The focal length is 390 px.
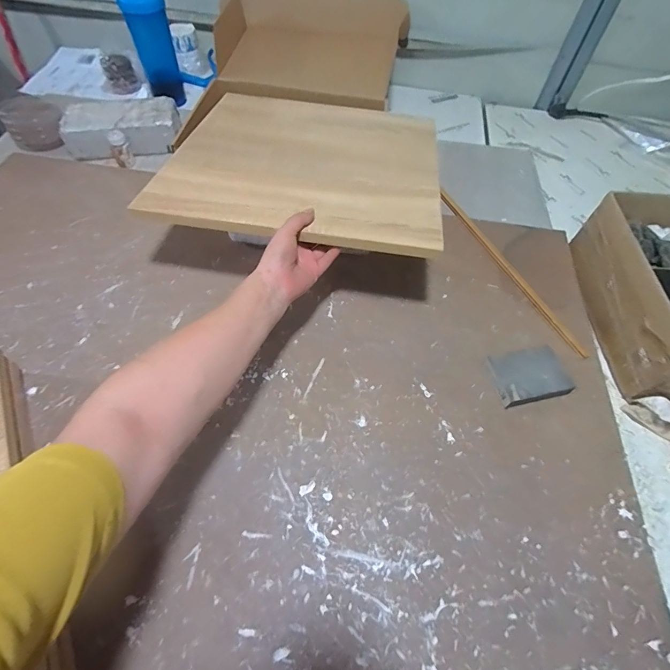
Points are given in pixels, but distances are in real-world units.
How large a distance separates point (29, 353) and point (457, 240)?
2.210 feet

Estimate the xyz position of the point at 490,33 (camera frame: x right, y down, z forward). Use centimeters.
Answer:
(36.6, -70.8, 90.9)

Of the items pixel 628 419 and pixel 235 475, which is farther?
pixel 628 419

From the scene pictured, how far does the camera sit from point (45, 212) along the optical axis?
67.7 centimetres

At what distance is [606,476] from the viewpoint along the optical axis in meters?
0.470

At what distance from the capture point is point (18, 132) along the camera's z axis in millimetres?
739

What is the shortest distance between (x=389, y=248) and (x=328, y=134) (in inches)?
11.85

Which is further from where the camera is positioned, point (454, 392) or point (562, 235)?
point (562, 235)

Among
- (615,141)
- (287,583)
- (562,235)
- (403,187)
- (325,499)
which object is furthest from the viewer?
(615,141)

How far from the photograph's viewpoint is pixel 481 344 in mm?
564

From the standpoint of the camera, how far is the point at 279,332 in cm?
55.3

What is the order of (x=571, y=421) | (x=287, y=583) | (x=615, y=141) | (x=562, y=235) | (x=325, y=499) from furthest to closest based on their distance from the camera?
(x=615, y=141) → (x=562, y=235) → (x=571, y=421) → (x=325, y=499) → (x=287, y=583)

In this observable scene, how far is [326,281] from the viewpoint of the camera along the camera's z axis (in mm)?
606

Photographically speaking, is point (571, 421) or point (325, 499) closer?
point (325, 499)

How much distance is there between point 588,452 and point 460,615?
254 millimetres

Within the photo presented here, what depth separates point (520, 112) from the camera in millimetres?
984

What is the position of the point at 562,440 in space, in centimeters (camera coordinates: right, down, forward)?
(29.0, 13.5, 49.3)

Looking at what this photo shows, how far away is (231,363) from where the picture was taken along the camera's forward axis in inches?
14.16

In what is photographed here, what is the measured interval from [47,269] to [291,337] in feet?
1.347

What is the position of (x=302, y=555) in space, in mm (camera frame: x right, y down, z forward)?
(-34, 230, 403)

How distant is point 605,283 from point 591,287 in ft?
0.091

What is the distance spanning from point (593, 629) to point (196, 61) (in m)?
1.284

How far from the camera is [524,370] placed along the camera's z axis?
1.711 ft
